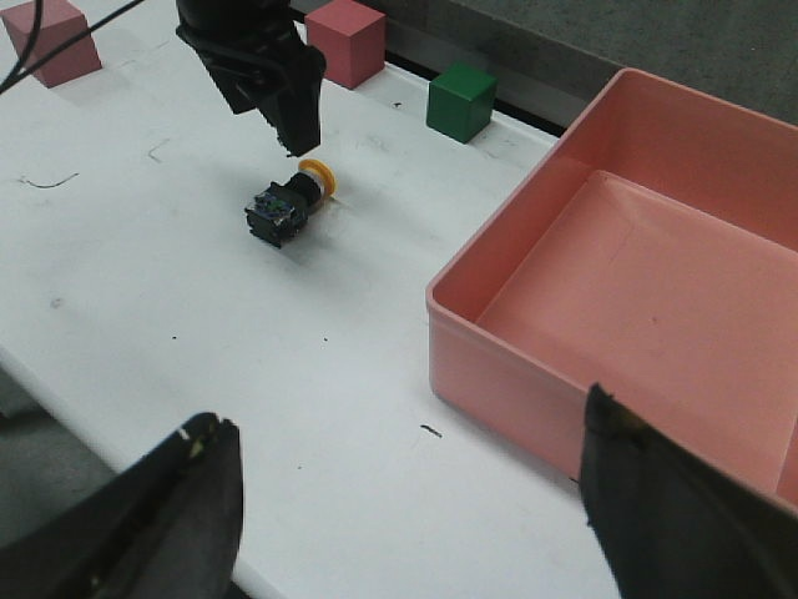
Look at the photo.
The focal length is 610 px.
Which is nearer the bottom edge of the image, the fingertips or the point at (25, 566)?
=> the point at (25, 566)
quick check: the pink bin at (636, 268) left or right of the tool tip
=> right
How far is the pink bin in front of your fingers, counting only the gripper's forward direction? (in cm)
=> 38.2
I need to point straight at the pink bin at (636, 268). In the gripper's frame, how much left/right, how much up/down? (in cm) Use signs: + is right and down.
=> [19.2, 9.4]
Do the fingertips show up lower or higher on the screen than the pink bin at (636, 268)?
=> lower
